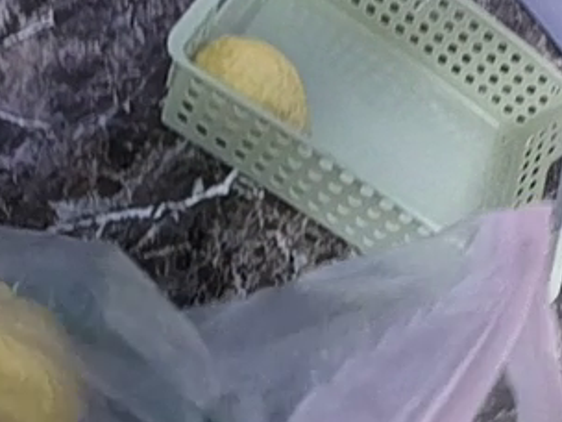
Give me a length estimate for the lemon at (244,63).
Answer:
Best guess, 70 mm.
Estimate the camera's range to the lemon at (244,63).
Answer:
Close to 383 mm.
